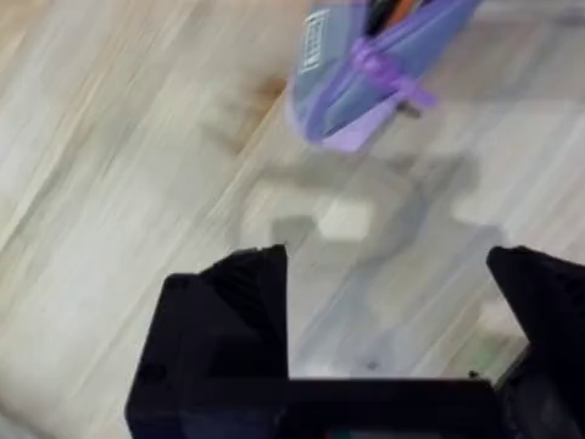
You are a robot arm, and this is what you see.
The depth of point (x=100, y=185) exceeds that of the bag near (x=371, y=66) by 12.8 centimeters.
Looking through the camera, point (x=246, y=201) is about 38.9 centimeters away.
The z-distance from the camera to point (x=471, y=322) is 36.9 centimeters.
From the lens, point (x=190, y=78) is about 38.9 centimeters away.
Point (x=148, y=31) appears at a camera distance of 39.1 centimeters.
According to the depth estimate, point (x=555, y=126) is 35.2 centimeters from the camera.
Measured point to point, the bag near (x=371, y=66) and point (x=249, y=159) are 14.5 centimeters apart.
